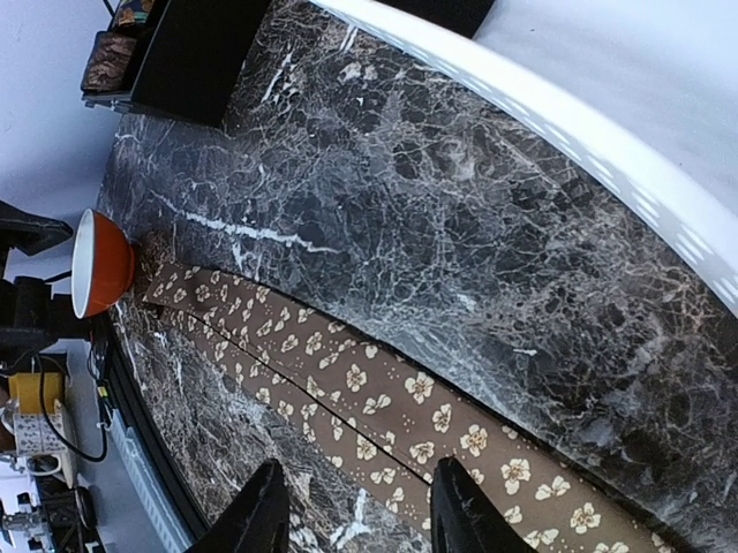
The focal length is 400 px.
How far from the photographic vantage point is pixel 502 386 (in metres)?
0.133

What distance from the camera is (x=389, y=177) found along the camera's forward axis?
0.567 ft

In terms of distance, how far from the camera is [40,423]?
1.869 feet

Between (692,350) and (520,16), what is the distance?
14.1cm

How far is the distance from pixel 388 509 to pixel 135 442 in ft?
1.092

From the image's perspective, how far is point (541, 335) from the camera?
0.412 feet

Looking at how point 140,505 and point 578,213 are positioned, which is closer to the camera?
point 578,213

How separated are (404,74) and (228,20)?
6.67 inches

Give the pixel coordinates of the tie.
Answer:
(347, 369)

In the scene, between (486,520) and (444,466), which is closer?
(486,520)

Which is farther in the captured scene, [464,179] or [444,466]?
[464,179]

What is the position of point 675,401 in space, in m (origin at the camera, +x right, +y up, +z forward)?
(0.100, -0.039, 0.093)

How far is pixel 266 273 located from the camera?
0.224 meters

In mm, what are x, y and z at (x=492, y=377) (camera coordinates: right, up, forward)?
(49, -36, 136)

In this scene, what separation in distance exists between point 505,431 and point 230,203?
21.7 cm

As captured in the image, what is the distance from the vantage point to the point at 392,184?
0.171 meters

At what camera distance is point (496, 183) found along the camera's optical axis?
140mm

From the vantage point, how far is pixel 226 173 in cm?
26.4
